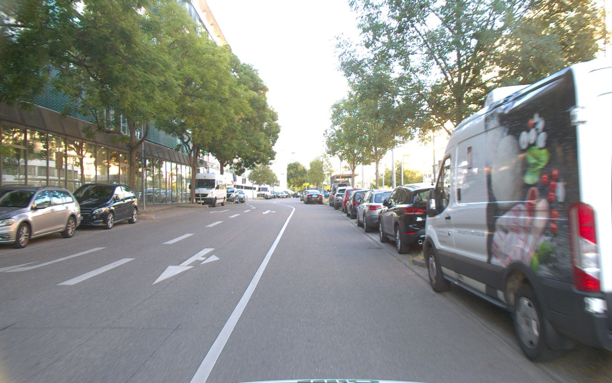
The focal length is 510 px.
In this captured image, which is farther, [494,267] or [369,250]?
[369,250]

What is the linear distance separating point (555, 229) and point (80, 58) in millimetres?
14513

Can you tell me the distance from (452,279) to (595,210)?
3.55 meters

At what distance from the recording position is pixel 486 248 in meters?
5.76

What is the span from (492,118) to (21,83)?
14410 millimetres

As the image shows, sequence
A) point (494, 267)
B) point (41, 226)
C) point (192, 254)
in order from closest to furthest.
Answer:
point (494, 267), point (192, 254), point (41, 226)

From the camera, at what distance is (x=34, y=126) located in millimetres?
22114

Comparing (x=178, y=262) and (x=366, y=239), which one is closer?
(x=178, y=262)

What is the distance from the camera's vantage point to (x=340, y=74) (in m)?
12.1

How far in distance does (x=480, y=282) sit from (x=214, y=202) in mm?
34635

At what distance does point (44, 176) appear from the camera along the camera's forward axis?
23398mm

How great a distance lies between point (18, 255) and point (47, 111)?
978cm

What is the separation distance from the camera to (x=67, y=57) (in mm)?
13636

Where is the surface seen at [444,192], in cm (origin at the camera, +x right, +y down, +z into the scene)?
(202, 6, 778)

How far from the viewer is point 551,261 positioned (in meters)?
4.27

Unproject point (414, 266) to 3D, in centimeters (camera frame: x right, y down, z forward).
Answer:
(212, 151, 1048)

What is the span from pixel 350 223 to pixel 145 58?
12830mm

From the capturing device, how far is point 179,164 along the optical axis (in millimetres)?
48660

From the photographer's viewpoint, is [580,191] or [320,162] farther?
[320,162]

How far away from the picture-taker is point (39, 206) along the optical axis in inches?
525

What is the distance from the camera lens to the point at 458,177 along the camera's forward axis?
6632mm

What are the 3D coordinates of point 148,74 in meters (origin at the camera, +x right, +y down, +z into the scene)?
(-4.28, -2.85, 13.55)

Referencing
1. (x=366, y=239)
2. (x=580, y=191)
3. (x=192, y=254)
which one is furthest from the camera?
(x=366, y=239)
